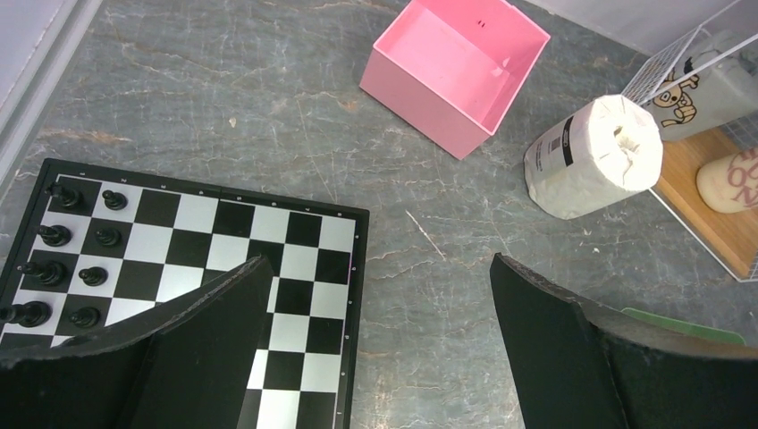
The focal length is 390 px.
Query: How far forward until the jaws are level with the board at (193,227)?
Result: The board at (193,227): 12.9 cm.
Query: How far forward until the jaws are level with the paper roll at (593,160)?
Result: The paper roll at (593,160): 20.2 cm.
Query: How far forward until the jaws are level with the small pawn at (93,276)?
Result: The small pawn at (93,276): 7.3 cm.
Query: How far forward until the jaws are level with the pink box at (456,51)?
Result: The pink box at (456,51): 39.8 cm.
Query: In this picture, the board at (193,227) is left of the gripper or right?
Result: I'd say left.
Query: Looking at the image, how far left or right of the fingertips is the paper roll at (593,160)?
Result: Best guess: 20.8 cm to the right.
